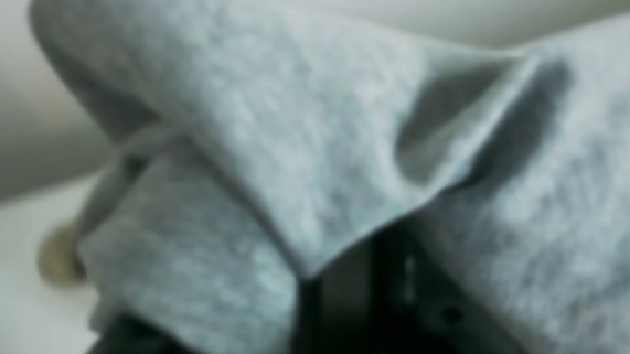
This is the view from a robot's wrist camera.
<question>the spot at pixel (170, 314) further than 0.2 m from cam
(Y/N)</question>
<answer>N.</answer>
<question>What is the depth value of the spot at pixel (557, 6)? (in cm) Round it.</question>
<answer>Roughly 61 cm from the viewpoint.</answer>
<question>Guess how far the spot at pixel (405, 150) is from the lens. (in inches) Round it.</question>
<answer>That's 4 in.</answer>
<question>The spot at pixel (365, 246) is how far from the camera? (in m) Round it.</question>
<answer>0.10 m from the camera.</answer>
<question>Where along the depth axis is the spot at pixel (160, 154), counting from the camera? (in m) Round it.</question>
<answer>Depth: 0.10 m.</answer>
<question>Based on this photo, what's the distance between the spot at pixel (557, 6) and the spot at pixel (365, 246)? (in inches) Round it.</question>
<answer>23 in</answer>
